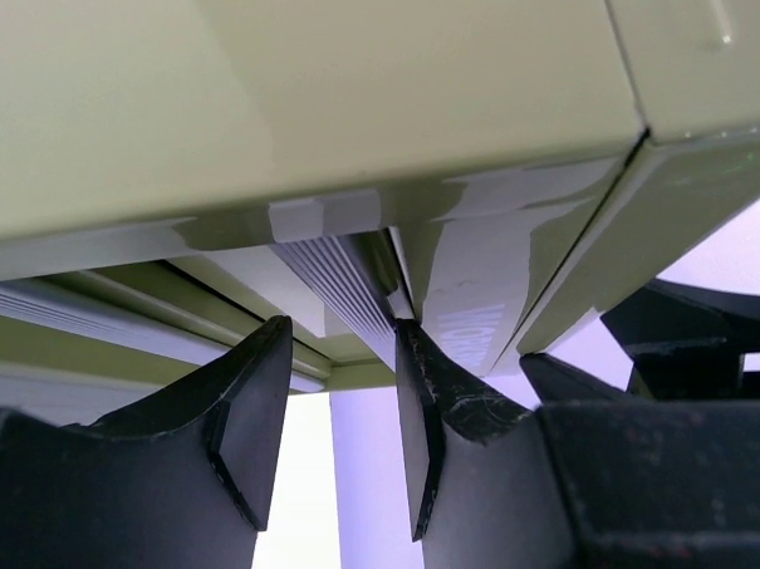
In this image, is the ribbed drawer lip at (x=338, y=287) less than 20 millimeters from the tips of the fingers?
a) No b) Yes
a
